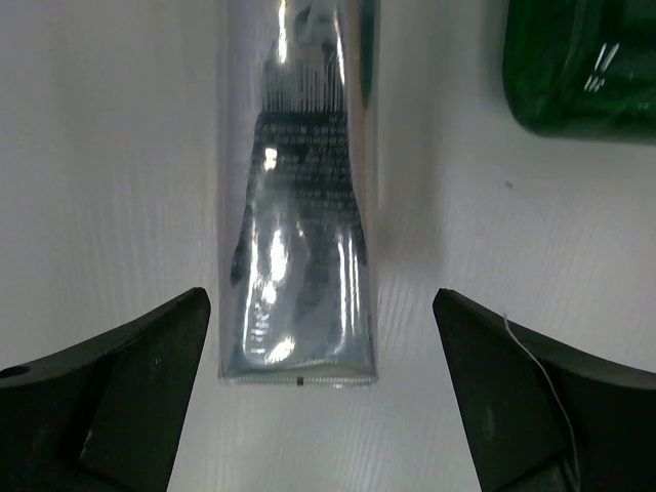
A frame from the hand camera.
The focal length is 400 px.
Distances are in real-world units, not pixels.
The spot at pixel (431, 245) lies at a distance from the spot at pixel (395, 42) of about 8.0 centimetres.
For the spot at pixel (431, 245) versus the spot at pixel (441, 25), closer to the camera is the spot at pixel (441, 25).
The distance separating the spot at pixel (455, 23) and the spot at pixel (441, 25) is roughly 0.5 centimetres.
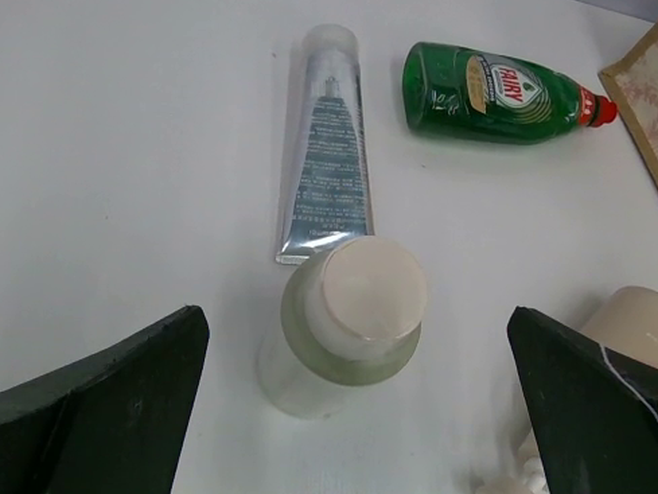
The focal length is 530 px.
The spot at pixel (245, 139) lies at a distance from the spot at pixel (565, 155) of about 30.0 centimetres.
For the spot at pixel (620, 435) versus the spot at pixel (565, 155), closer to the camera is the spot at pixel (620, 435).
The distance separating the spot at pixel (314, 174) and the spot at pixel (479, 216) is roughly 14.6 centimetres.
